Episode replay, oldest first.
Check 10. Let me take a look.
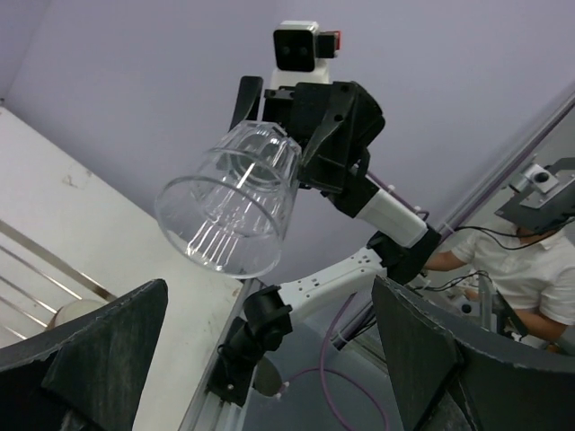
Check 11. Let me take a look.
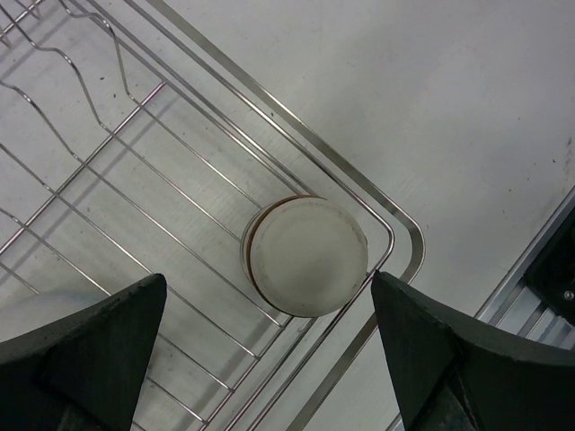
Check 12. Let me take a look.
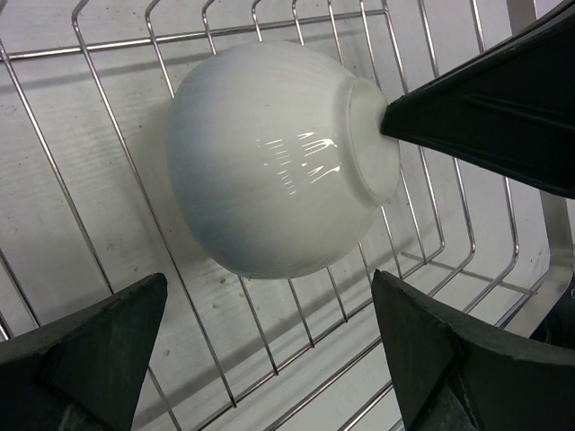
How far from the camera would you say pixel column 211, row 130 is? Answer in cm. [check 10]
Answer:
83.4
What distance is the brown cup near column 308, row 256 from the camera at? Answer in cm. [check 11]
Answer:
18.6
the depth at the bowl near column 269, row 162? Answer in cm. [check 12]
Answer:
12.3
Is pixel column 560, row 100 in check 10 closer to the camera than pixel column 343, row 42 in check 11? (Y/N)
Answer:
N
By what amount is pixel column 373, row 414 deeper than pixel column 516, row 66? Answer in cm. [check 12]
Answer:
16.0
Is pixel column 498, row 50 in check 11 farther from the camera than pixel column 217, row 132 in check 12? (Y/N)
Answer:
Y
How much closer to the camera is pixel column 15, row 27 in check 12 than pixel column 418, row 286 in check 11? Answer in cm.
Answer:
15.3
